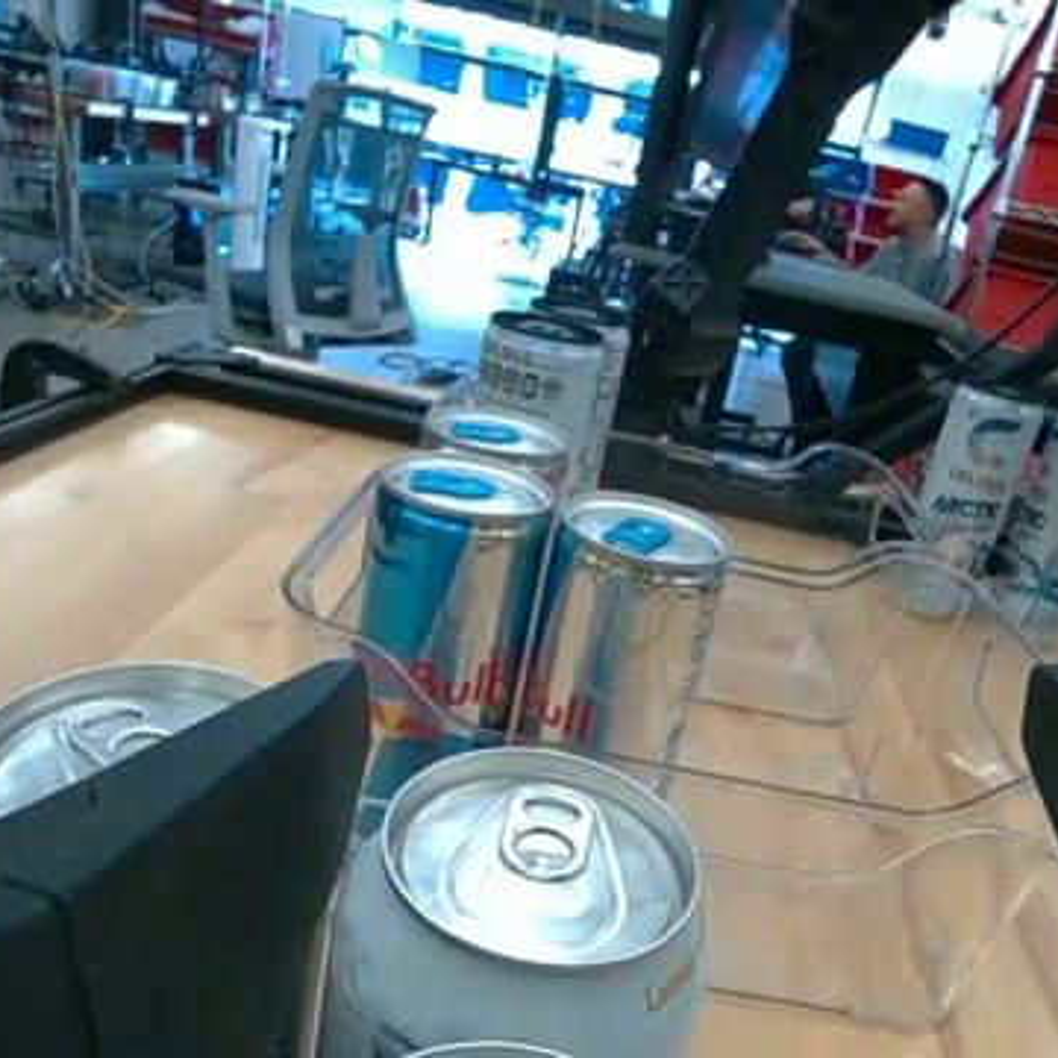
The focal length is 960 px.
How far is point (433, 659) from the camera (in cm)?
27.7
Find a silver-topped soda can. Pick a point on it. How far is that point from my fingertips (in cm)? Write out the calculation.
Where the fingertips would meet: at (716, 706), depth ≈ 11.0 cm
Silver-topped soda can: at (642, 553), depth ≈ 27.5 cm
Ahead = object depth - fingertip depth = 27.5 - 11.0 = 16.5 cm
Right of the fingertips ≈ -0.6 cm
Down from the fingertips ≈ -1.5 cm
Total distance = √(ahead² + right² + down²) = √(16.5² + (-0.6)² + (-1.5)²) = 16.6 cm
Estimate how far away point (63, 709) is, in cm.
18.0
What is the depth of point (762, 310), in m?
1.160
